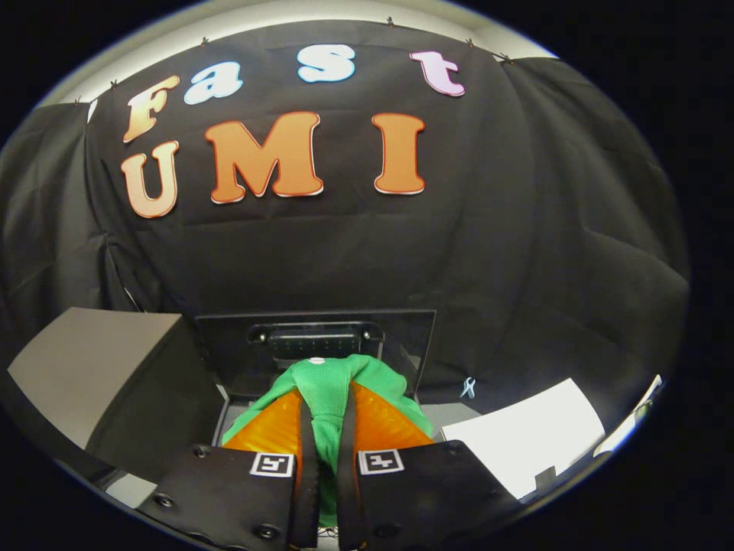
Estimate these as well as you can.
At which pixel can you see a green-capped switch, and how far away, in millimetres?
Not in the image.

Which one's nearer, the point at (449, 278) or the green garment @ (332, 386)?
green garment @ (332, 386)

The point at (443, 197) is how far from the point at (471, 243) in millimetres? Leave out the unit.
214

